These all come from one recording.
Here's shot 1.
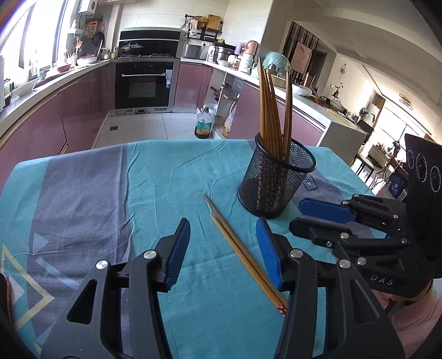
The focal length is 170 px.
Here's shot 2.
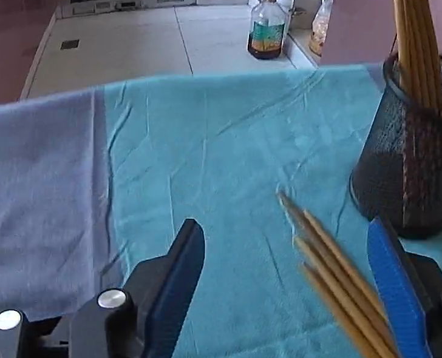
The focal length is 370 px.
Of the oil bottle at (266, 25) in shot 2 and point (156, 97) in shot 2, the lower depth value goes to point (156, 97) in shot 2.
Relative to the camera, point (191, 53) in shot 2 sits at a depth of 1.79 metres.
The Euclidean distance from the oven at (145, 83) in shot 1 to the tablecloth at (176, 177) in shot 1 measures 2.13 metres.
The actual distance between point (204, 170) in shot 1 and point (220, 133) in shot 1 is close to 1.52 metres.
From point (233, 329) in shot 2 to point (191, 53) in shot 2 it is 1.76 metres.
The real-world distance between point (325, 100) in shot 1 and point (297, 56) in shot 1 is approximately 1.50 metres.
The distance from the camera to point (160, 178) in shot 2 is 0.25 metres.
